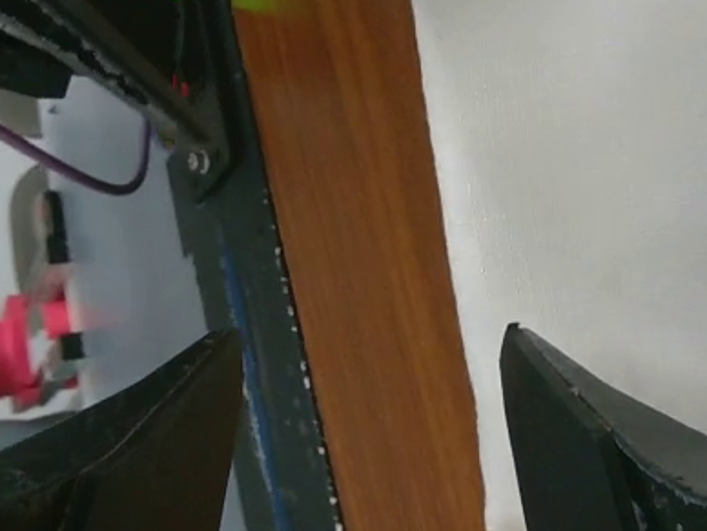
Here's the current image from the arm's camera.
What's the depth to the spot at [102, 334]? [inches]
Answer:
27.9 inches.
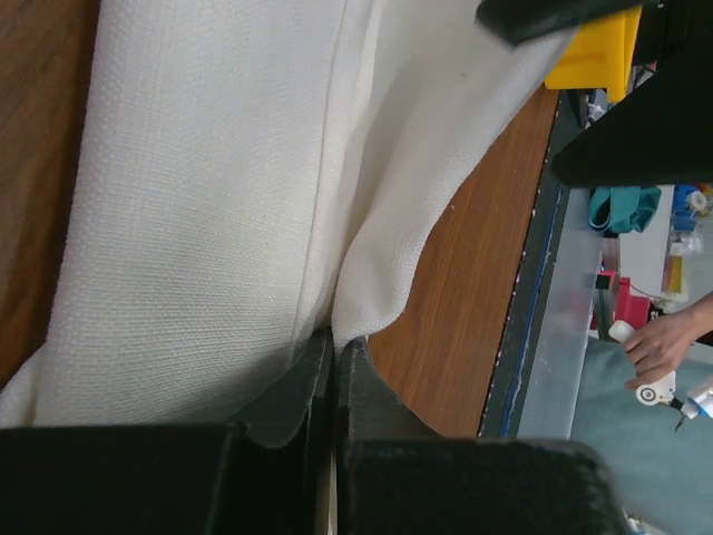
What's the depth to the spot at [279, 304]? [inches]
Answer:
4.9 inches.
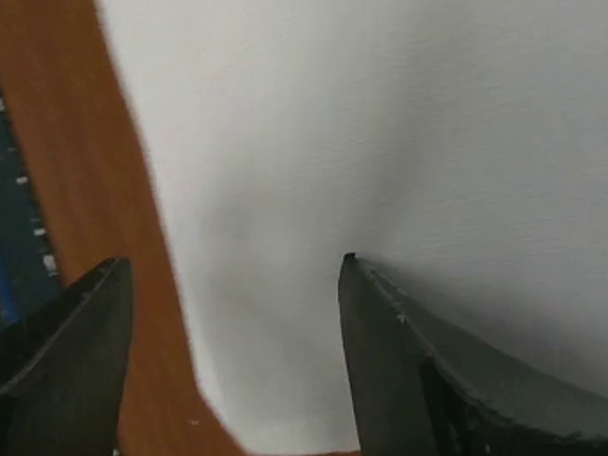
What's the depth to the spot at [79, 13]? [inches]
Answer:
8.0 inches.
